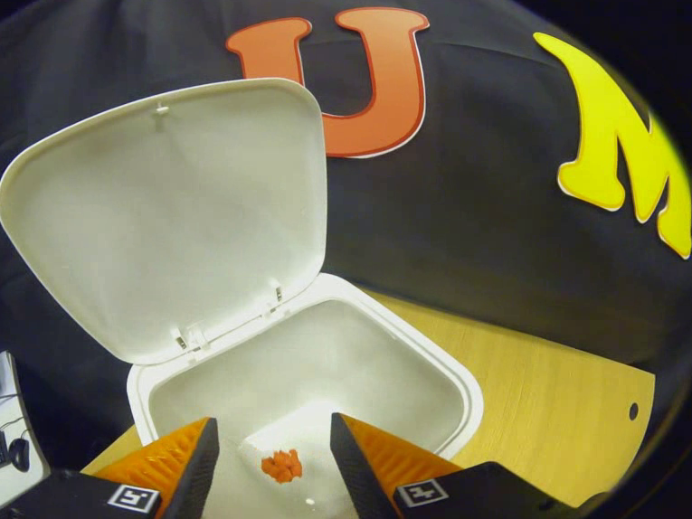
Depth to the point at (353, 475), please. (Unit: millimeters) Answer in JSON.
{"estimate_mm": 94}
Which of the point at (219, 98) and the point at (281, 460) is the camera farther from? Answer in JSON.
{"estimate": "point at (281, 460)"}
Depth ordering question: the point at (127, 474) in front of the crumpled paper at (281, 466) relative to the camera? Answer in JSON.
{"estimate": true}
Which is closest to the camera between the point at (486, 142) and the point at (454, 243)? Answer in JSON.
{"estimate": "point at (486, 142)"}
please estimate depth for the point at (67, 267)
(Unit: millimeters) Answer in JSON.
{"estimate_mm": 105}
